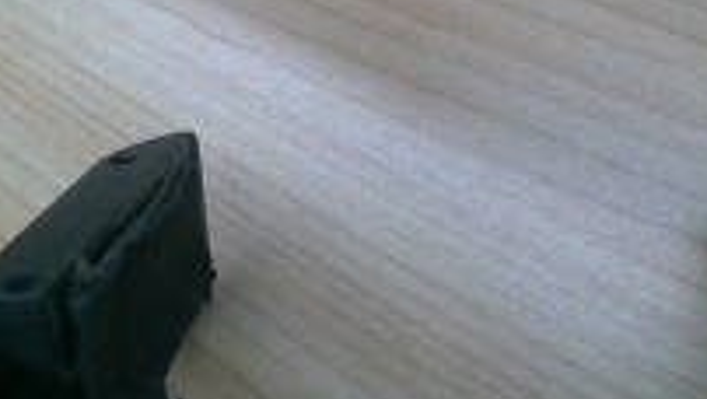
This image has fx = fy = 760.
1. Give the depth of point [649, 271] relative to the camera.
The distance from the camera to point [649, 271] comes out to 103 mm.
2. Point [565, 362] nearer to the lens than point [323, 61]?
Yes.
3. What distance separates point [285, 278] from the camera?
Point [285, 278] sits 109 mm from the camera.
